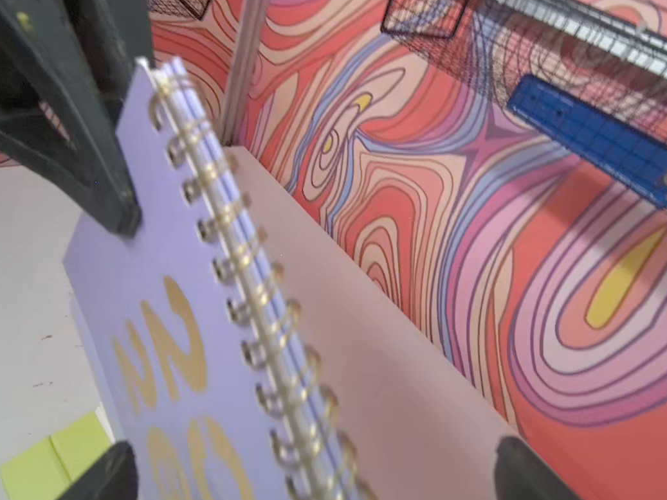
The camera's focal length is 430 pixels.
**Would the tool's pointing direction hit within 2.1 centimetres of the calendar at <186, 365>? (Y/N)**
N

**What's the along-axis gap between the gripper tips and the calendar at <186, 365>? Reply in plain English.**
Estimated 3.1 centimetres.

